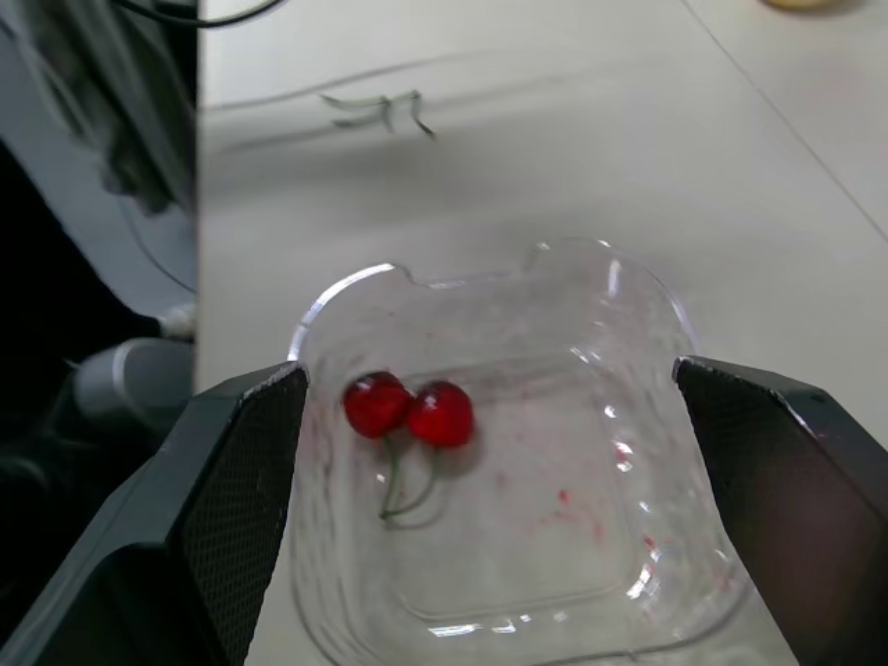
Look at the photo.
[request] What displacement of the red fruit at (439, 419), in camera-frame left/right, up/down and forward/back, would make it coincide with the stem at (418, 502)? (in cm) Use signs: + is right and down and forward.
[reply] -1.0, 3.9, 0.5
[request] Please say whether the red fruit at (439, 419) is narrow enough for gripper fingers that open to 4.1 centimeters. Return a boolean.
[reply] True
